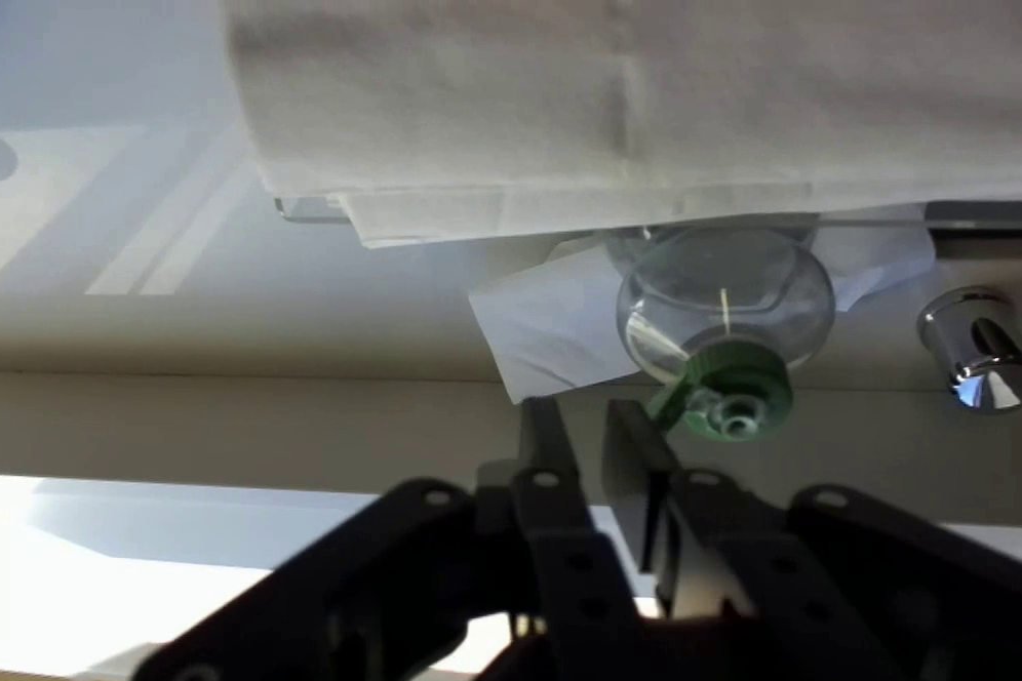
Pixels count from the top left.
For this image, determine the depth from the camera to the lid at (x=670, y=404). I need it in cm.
About 21.8 cm.
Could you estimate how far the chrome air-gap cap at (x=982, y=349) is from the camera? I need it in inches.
About 15.4 in.
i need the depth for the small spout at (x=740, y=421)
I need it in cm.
About 20.6 cm.
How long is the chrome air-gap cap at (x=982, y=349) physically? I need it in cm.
About 7.0 cm.
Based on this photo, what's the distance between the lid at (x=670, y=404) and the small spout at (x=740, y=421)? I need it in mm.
About 20 mm.
